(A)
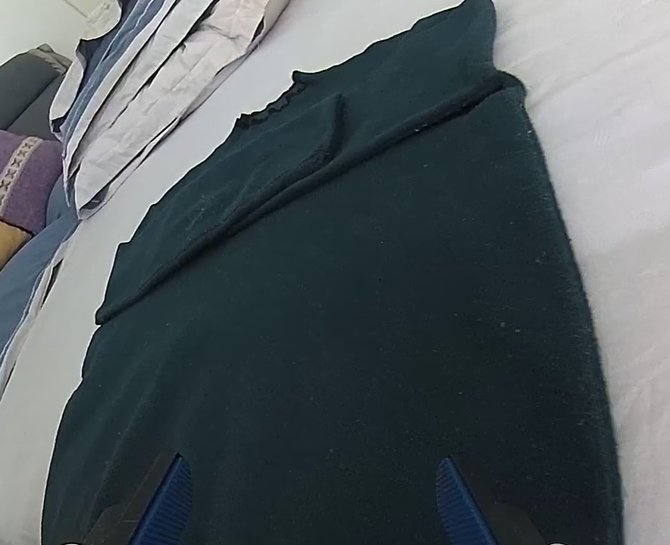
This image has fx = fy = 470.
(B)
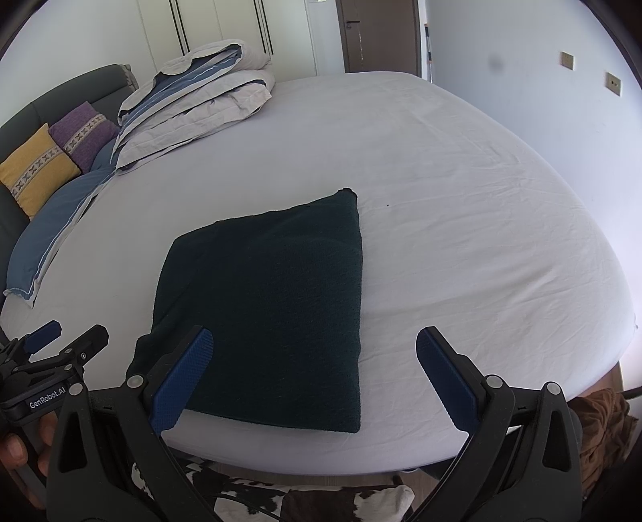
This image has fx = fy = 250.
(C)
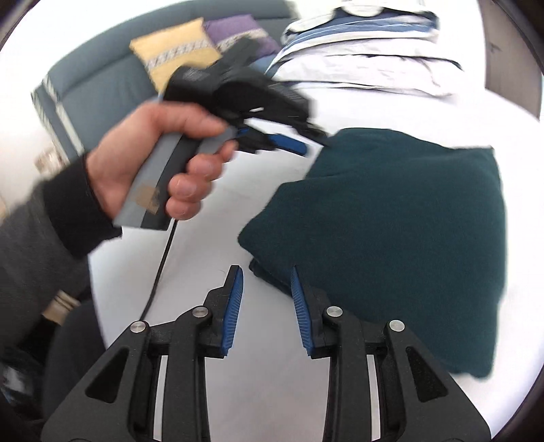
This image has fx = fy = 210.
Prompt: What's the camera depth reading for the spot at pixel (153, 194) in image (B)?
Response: It's 0.571 m away.

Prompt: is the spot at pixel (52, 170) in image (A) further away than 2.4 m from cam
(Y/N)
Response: N

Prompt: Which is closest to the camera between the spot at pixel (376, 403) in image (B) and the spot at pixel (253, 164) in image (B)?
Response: I'd say the spot at pixel (376, 403) in image (B).

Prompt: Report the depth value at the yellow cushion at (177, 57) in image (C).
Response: About 0.827 m from the camera.

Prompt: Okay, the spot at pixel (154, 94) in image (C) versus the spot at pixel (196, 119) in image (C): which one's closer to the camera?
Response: The spot at pixel (196, 119) in image (C) is closest.

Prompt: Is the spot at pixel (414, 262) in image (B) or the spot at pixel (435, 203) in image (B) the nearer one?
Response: The spot at pixel (414, 262) in image (B) sits closer.

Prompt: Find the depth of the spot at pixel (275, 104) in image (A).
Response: The camera is 0.513 m from the spot at pixel (275, 104) in image (A).

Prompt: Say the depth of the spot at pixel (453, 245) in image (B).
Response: Roughly 0.317 m from the viewpoint.

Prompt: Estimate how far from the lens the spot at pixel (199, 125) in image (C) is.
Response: About 0.145 m.

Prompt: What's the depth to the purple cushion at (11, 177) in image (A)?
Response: Close to 1.282 m.

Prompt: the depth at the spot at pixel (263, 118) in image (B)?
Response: Looks like 0.788 m.

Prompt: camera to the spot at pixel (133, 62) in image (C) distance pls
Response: I'd estimate 0.780 m.

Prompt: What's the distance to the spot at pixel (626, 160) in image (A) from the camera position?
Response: 0.194 m, roughly.

